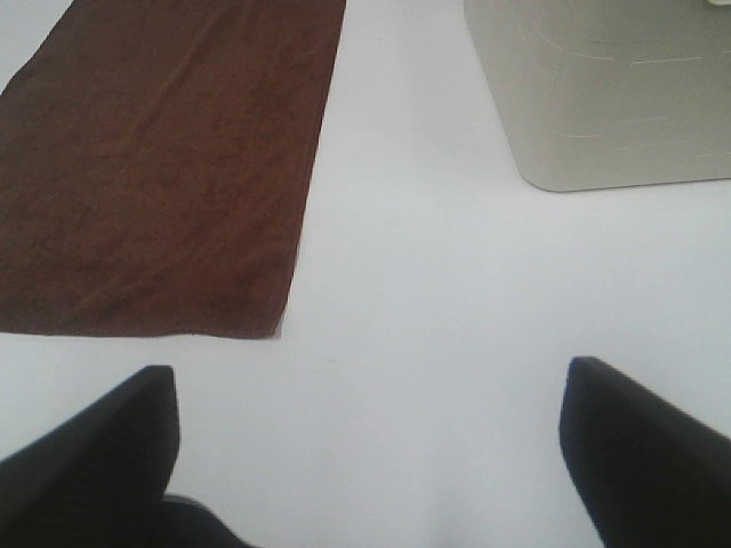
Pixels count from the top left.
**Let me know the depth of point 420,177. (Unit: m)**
Roughly 0.490 metres.

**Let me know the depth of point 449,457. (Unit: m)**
Roughly 0.348 metres.

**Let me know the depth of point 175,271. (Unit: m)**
Roughly 0.433 metres.

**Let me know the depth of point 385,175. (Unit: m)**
Roughly 0.493 metres.

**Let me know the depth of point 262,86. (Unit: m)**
Roughly 0.566 metres.

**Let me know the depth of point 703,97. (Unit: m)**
Roughly 0.389 metres.

